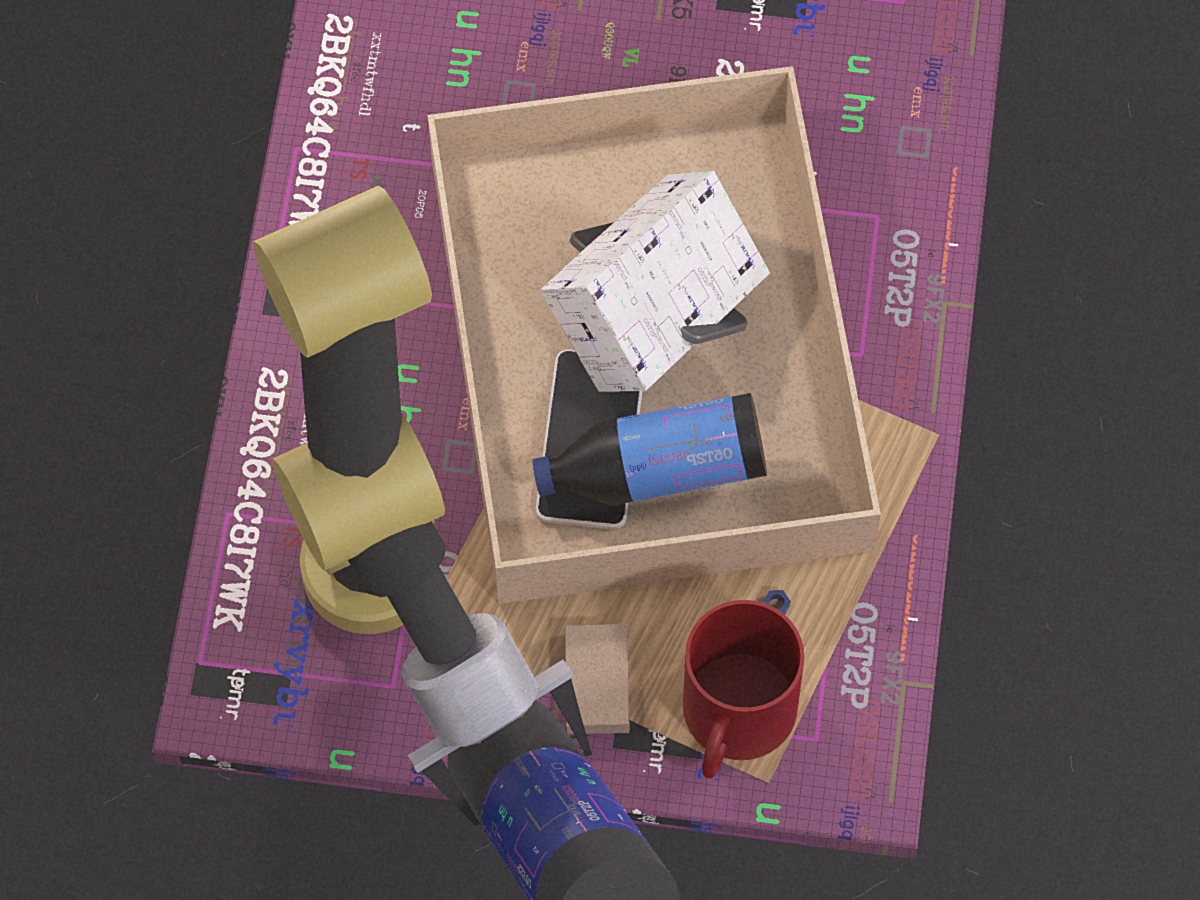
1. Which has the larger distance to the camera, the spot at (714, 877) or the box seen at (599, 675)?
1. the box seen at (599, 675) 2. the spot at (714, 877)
2
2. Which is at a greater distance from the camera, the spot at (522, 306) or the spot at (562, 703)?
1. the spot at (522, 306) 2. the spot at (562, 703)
1
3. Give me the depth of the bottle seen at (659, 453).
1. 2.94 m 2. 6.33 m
1
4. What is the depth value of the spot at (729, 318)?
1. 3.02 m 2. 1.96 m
1
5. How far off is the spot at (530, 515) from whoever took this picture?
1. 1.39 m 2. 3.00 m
2
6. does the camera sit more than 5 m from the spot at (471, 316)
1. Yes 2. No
2
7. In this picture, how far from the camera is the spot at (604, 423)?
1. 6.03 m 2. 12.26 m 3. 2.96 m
3
